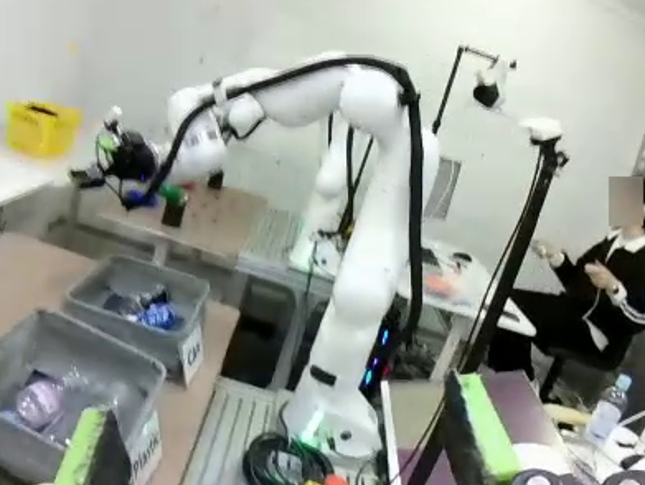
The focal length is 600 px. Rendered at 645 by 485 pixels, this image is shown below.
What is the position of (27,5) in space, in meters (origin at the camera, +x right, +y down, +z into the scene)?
(-1.305, -1.085, 2.322)

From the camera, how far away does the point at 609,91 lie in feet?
10.678

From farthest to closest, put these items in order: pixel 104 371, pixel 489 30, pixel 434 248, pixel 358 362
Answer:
1. pixel 489 30
2. pixel 434 248
3. pixel 358 362
4. pixel 104 371

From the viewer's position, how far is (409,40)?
3204 millimetres

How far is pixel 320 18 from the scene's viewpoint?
3178 millimetres

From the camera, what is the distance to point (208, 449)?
40.03 inches

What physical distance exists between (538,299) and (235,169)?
6.187ft

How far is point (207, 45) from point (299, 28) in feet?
1.740

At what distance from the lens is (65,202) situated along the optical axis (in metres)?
3.035

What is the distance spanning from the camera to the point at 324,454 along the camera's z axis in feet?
3.463

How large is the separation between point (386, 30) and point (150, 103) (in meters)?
1.410

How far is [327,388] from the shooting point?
1087 mm

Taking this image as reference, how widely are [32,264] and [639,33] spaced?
349.1cm

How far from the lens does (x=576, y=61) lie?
3.205 m

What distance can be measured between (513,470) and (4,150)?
235.6 cm

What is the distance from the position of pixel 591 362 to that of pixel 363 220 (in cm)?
194.4

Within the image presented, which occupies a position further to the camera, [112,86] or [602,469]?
[112,86]

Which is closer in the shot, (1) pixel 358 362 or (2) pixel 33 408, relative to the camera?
(2) pixel 33 408

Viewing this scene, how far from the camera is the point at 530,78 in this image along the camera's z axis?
10.647 ft

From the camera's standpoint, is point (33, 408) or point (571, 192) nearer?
point (33, 408)

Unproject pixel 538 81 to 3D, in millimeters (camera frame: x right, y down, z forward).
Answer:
(1270, -923, 3249)

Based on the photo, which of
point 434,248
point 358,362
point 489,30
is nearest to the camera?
point 358,362

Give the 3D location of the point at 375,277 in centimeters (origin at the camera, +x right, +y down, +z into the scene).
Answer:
(8.7, 5.8, 97.9)
